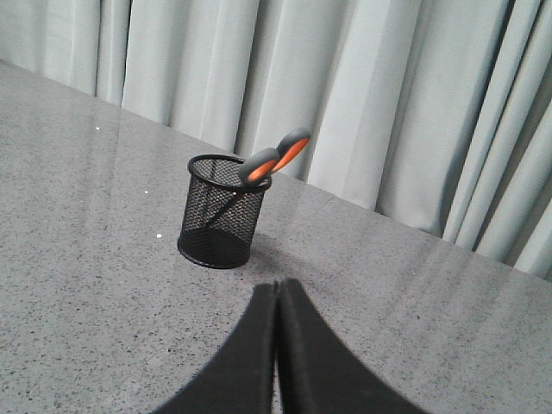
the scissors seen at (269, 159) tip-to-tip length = 8 centimeters
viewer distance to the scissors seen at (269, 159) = 37 centimeters
